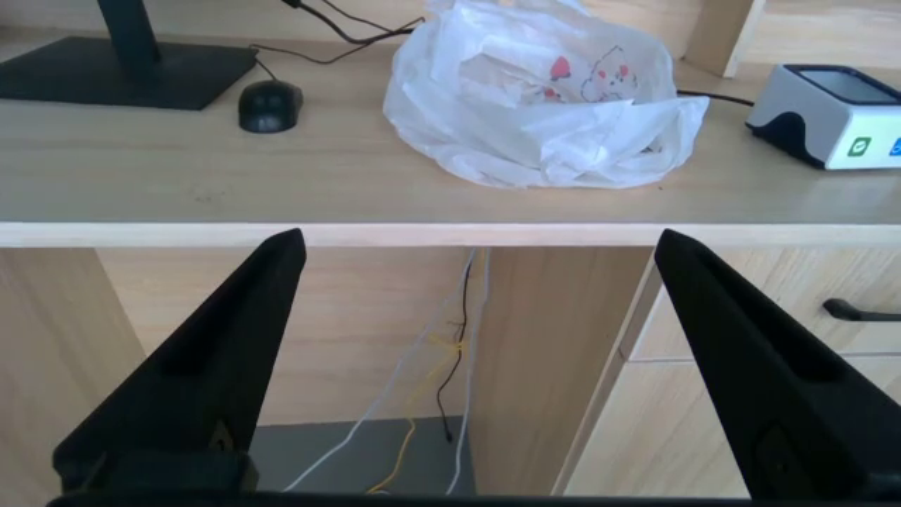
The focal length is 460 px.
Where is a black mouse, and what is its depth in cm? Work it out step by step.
Location: (268, 104)
Edge pixels: (238, 107), (300, 107)
Size in pixels = 300 - 238 = 62 px
Real size: about 5.3 cm
Distance from the camera = focal length * real size / size in pixels = 460 * 5.3 / 62 = 39.3 cm
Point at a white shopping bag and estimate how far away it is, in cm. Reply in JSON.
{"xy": [542, 92], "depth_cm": 52.6}
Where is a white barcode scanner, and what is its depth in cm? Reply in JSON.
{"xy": [831, 116], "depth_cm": 40.6}
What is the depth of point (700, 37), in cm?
70.5
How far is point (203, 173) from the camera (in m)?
0.345
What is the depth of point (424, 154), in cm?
39.2
